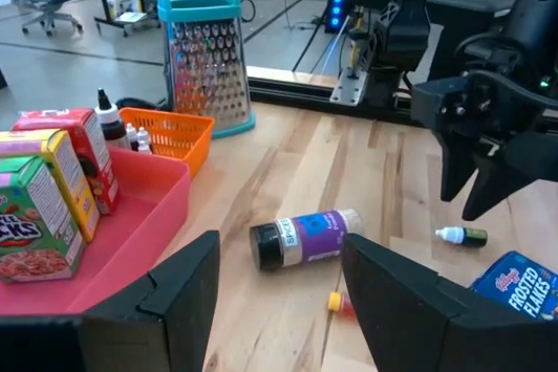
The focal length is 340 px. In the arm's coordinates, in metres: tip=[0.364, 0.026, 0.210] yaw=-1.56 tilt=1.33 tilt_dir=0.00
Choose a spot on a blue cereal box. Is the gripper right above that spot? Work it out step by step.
Blue cereal box: at (518, 283)
Going straight down, the gripper lands: below the picture
Offset right in the picture ≈ 0.224 m
Offset up in the picture ≈ 0.114 m
Picture right, in the arm's axes = (cos(yaw), sin(yaw)) = (cos(-1.56), sin(-1.56)) = (0.011, -1.000)
Picture up, in the arm's axes = (-sin(yaw), cos(yaw)) = (1.000, 0.011)
Move = offset right × picture right + offset up × picture up = 0.224 × (0.011, -1.000) + 0.114 × (1.000, 0.011) = (0.116, -0.223) m
New position = tip + move = (0.364, 0.026) + (0.116, -0.223) = (0.480, -0.197) m
Distance to move = √(0.116² + (-0.223)²) = 0.251 m
Lined up (within 0.02 m)? 0.251 ≥ 0.02, so no
